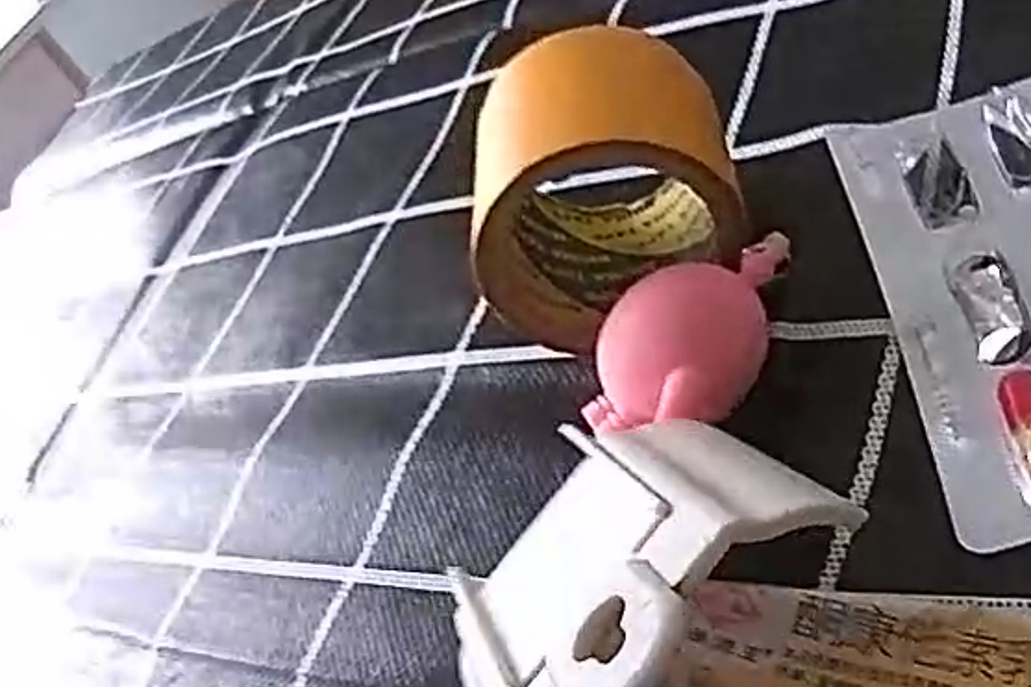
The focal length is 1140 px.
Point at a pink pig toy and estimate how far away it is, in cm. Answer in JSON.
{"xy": [680, 343], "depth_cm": 17.1}
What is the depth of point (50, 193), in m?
0.484
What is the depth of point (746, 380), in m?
0.171
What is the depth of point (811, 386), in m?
0.181
